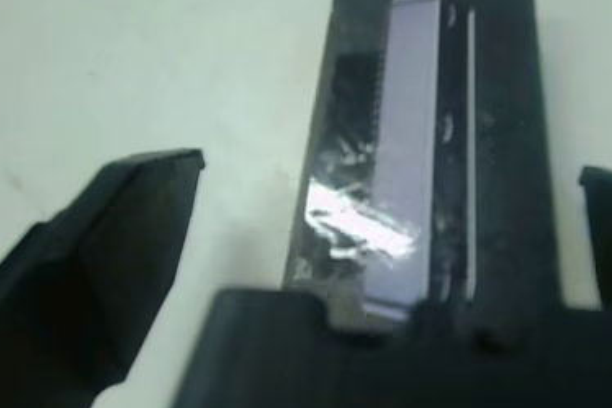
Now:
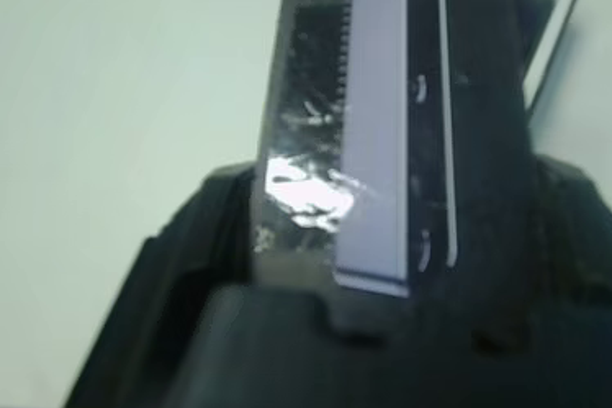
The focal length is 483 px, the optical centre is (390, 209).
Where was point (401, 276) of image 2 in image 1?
moved
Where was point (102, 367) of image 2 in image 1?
on the gripper
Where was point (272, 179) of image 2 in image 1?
moved
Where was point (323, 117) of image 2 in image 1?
moved
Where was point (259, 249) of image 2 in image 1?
moved
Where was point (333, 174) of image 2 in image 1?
moved
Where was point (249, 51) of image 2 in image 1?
out of view
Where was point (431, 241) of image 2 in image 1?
moved
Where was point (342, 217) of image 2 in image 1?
moved
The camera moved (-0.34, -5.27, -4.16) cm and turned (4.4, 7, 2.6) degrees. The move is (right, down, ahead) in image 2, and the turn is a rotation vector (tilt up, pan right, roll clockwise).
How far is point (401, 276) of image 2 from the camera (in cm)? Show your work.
Match in image 1: it moved, so can't triangulate
Depth ≈ 8.1 cm
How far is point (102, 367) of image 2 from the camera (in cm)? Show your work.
Match in image 1: it moves with the camera, so can't triangulate
Depth ≈ 6.4 cm
